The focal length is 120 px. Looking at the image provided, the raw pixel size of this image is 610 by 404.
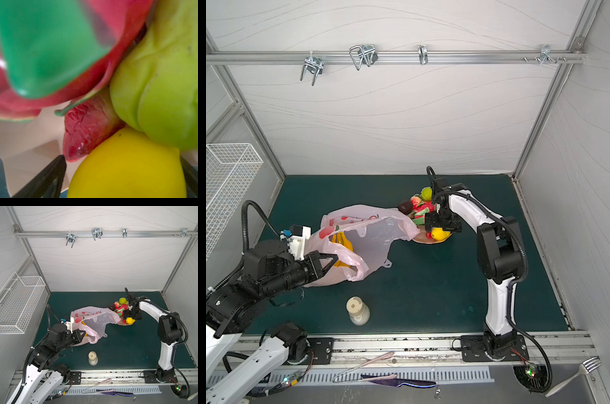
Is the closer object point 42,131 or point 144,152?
point 144,152

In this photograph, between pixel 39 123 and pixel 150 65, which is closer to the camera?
pixel 150 65

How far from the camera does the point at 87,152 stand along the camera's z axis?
0.088 metres

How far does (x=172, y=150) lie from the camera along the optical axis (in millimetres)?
62

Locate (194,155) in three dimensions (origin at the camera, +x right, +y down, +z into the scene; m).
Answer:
(0.067, 0.037, 0.074)

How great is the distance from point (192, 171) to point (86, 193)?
65 millimetres

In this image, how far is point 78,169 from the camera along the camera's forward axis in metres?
0.076

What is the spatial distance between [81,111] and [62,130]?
0.241ft

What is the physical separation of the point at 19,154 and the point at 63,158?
0.067 meters

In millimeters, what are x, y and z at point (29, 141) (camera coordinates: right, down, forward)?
(-73, 43, 143)

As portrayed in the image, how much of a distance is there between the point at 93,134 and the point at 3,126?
0.108m

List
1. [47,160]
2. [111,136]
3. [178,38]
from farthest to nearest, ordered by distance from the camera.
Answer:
1. [47,160]
2. [111,136]
3. [178,38]

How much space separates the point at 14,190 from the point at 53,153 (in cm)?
4.0

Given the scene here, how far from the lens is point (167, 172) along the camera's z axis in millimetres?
56

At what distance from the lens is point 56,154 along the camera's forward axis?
0.459ft

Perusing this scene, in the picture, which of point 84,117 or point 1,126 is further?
point 1,126

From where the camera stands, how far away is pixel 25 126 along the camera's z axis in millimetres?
144

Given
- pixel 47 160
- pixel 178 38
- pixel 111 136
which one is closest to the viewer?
pixel 178 38

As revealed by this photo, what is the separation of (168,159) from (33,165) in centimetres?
13.2

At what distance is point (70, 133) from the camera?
9.0cm

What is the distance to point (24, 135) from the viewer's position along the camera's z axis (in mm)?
143

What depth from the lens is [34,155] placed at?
139 millimetres

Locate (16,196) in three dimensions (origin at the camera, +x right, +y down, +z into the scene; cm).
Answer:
(-3.9, 4.4, 6.6)
